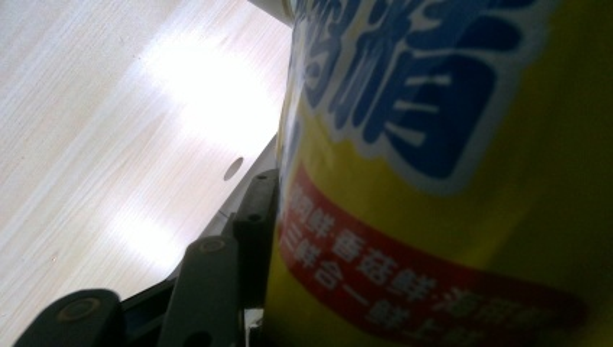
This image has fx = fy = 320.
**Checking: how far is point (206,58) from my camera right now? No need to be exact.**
Somewhere near 10 inches.

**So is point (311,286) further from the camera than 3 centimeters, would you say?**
Yes

